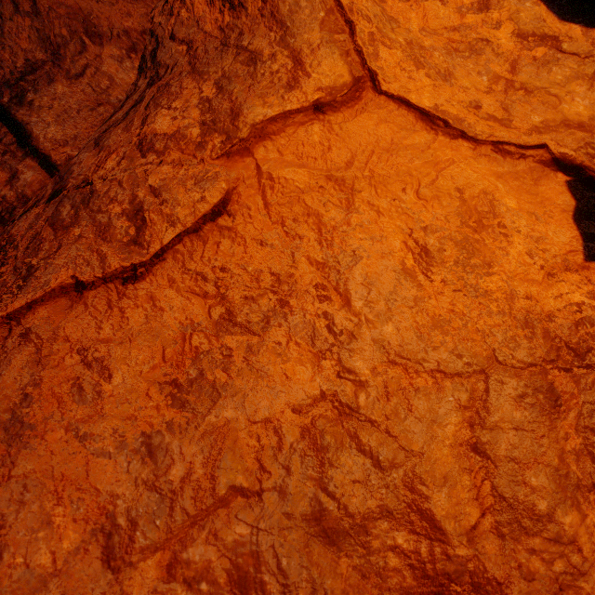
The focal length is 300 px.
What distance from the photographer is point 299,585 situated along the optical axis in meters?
0.73

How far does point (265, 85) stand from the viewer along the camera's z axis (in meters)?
1.11

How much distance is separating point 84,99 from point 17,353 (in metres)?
1.29

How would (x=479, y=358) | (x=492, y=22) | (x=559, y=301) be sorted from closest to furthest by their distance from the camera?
(x=479, y=358) < (x=559, y=301) < (x=492, y=22)

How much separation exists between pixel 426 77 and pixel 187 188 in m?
0.99

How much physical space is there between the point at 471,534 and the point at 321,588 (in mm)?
413

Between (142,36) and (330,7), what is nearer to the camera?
(330,7)

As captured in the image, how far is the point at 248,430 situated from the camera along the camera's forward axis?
32.8 inches

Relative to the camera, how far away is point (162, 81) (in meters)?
1.35

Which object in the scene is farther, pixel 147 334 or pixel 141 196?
pixel 141 196

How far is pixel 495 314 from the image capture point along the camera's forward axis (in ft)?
2.88

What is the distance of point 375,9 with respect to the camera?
121 cm

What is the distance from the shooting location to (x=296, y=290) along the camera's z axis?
3.10 ft

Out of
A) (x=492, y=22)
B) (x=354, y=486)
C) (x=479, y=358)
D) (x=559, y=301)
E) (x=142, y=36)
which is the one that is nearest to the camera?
(x=354, y=486)

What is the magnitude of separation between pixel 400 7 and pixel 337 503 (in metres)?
1.87

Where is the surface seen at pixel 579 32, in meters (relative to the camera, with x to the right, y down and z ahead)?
(1.09, -1.03, 1.15)

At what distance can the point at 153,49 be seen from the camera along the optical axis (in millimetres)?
1472

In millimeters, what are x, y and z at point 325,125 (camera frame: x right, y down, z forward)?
(99, -599, 1039)

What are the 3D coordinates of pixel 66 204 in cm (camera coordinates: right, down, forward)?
(-84, -34, 109)

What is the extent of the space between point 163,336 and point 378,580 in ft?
2.88

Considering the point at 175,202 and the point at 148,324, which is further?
the point at 175,202

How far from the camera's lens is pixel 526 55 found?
3.85 ft

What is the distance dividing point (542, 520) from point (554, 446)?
0.62ft
